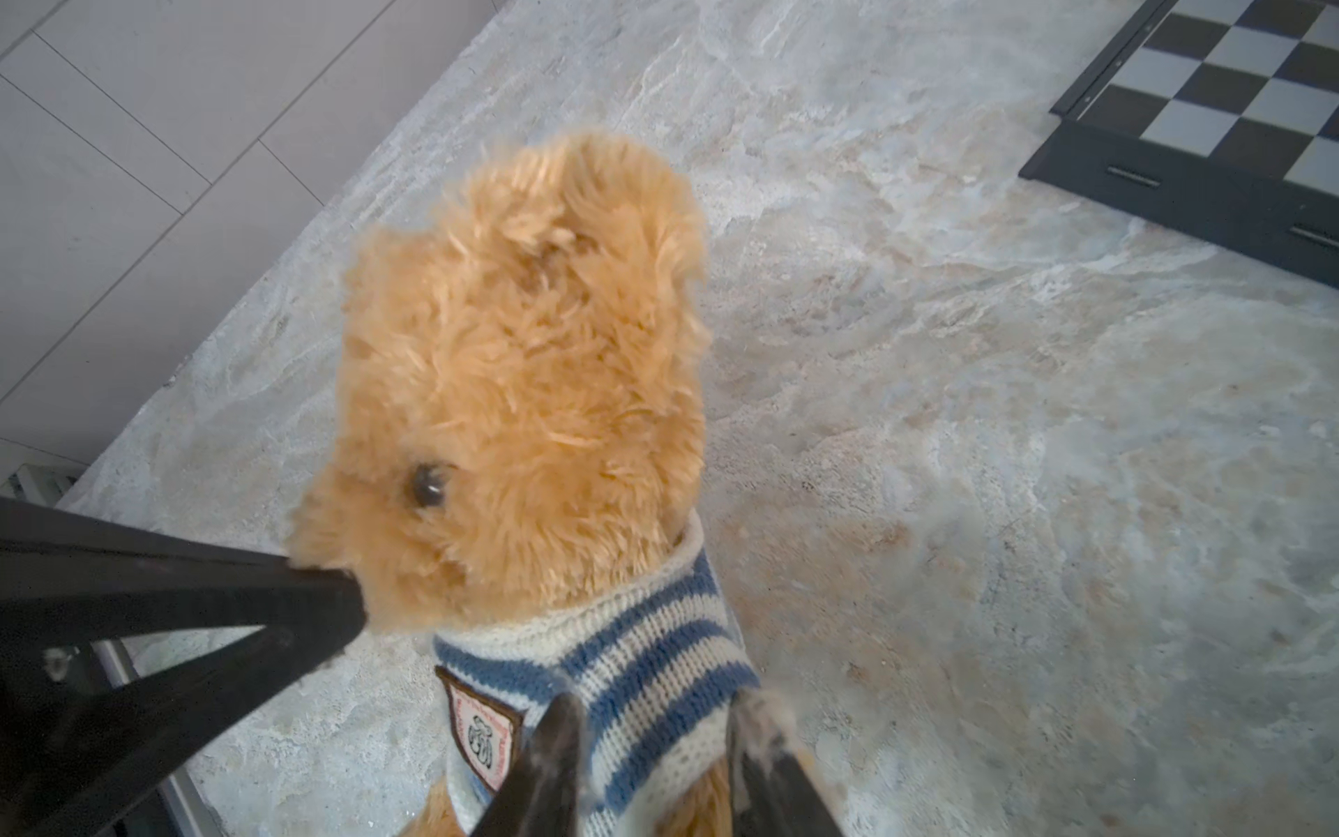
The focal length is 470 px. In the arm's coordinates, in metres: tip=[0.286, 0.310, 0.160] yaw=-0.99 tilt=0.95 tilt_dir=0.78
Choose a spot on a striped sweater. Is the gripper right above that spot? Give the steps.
Striped sweater: pixel (644, 652)
Spot straight below the gripper: (656, 717)
Gap right in the image ≈ -0.003 m
Gap up in the image ≈ 0.013 m
Image right, in the arm's axes = (cos(yaw), sin(yaw)) = (cos(-0.99), sin(-0.99)) = (0.549, -0.836)
Image up, in the arm's axes = (-sin(yaw), cos(yaw)) = (0.836, 0.549)
Move = gap right · image right + gap up · image up = -0.003 · (0.549, -0.836) + 0.013 · (0.836, 0.549) = (0.009, 0.010) m
Target = tip + move = (0.286, 0.310) + (0.009, 0.010) = (0.295, 0.320) m
Length of the move = √(0.009² + 0.010²) = 0.013 m
Lined up (within 0.02 m)? 0.013 < 0.02, so yes
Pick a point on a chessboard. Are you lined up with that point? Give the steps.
Chessboard: pixel (1197, 134)
Spot straight below the gripper: (656, 717)
Gap right in the image ≈ 0.246 m
Gap up in the image ≈ 0.226 m
Image right, in the arm's axes = (cos(yaw), sin(yaw)) = (cos(-0.99), sin(-0.99)) = (0.549, -0.836)
Image up, in the arm's axes = (-sin(yaw), cos(yaw)) = (0.836, 0.549)
Move = gap right · image right + gap up · image up = 0.246 · (0.549, -0.836) + 0.226 · (0.836, 0.549) = (0.324, -0.082) m
Target = tip + move = (0.286, 0.310) + (0.324, -0.082) = (0.610, 0.228) m
Length of the move = √(0.324² + (-0.082)²) = 0.334 m
Lined up (within 0.02 m)? 0.334 ≥ 0.02, so no
